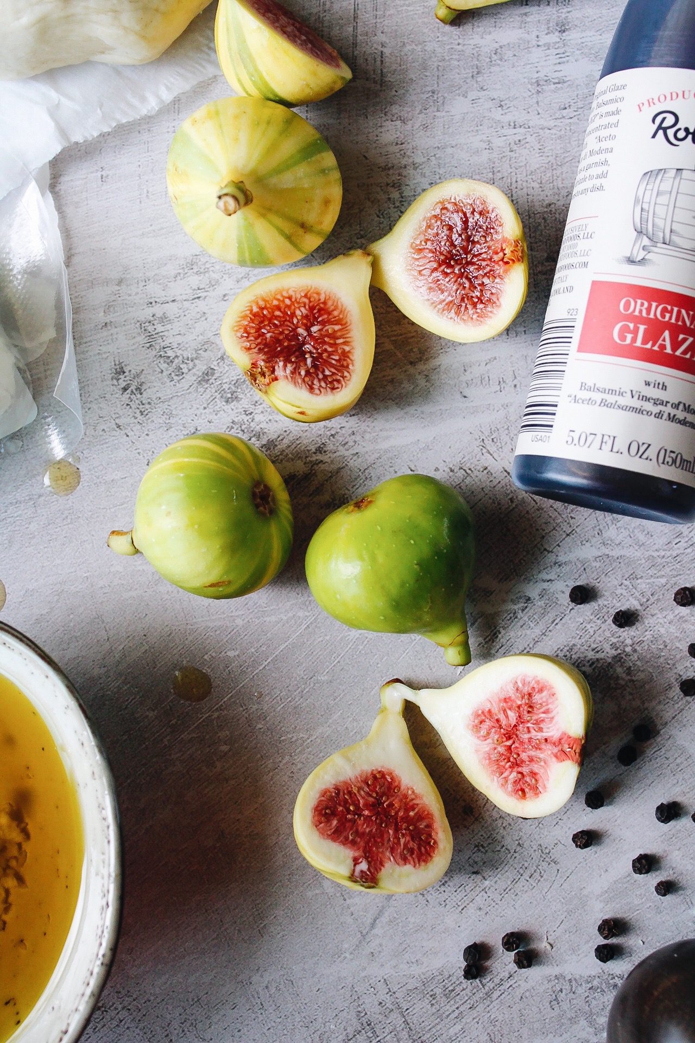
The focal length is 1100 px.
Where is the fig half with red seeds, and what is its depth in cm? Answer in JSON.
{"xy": [514, 730], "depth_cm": 28.2}
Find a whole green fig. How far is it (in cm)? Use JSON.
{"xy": [398, 562], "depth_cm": 26.8}
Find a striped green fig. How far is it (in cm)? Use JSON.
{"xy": [212, 517], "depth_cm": 27.1}
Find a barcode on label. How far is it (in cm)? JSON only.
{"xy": [548, 376], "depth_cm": 26.3}
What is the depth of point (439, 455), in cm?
30.3
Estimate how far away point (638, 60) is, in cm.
25.1
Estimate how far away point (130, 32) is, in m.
0.290
